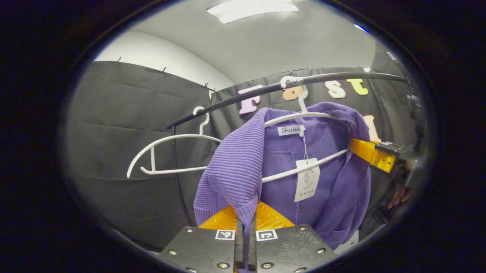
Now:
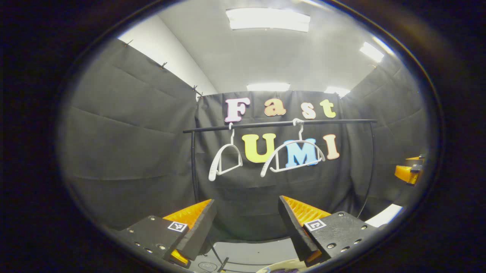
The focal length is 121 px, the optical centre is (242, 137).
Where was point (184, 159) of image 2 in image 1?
[199, 159]
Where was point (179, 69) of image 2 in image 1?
[188, 71]
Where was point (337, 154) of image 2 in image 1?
[379, 141]
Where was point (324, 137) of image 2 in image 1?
[360, 119]
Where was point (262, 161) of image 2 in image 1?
hidden
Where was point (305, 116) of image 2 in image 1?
[333, 95]
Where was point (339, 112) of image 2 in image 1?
[371, 88]
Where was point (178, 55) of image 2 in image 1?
[183, 58]
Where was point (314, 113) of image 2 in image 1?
[343, 91]
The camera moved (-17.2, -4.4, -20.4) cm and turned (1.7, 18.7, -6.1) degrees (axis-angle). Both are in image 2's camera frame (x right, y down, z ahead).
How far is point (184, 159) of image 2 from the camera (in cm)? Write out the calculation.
Same point in image 1: (199, 159)
Lens distortion: too large to triangulate
Estimated depth ≈ 105.8 cm
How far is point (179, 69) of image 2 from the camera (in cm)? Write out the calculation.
Same point in image 1: (188, 71)
Lens distortion: too large to triangulate
Estimated depth ≈ 132.7 cm
